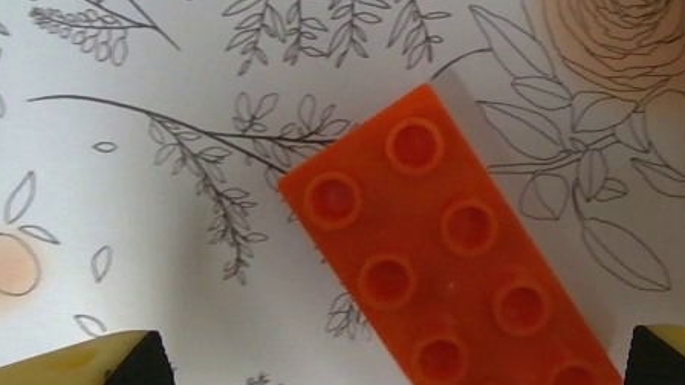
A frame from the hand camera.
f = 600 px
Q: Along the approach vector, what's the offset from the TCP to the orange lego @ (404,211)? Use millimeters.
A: Roughly 16 mm.
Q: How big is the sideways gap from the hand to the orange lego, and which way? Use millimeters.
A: It's 1 mm right.
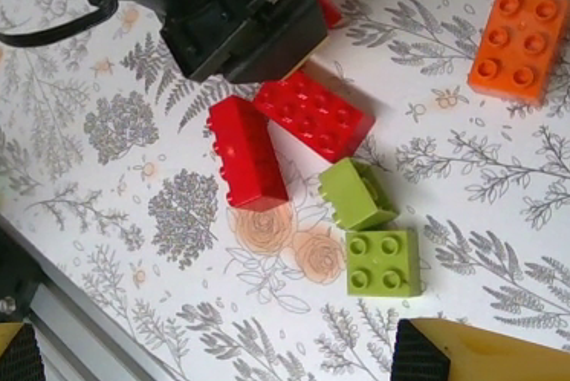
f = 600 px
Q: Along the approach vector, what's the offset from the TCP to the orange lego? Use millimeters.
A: Roughly 196 mm.
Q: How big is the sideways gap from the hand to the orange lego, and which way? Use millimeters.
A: It's 147 mm right.
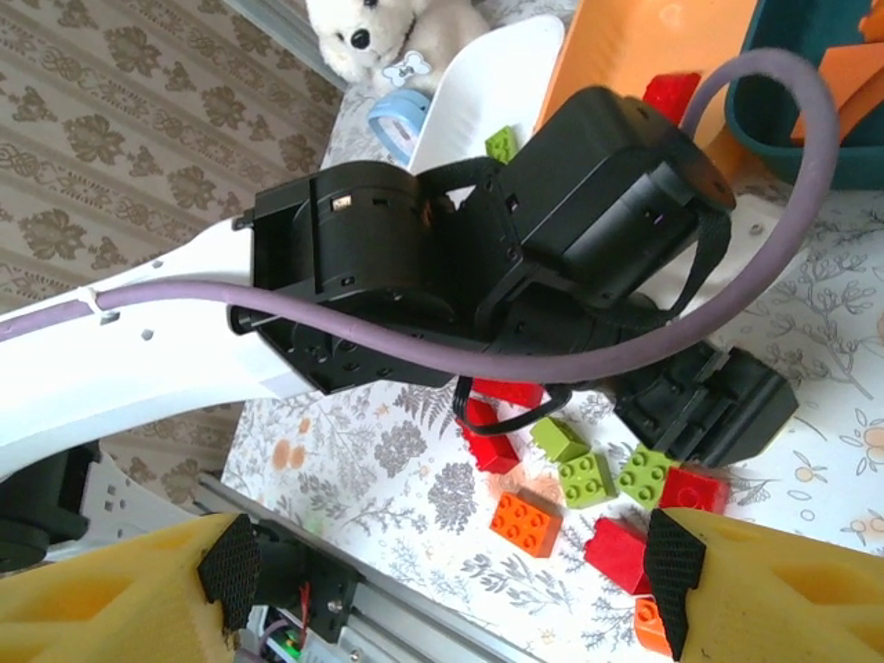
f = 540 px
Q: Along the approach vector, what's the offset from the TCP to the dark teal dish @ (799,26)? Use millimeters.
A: Roughly 353 mm.
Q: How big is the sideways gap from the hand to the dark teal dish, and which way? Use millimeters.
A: It's 247 mm right.
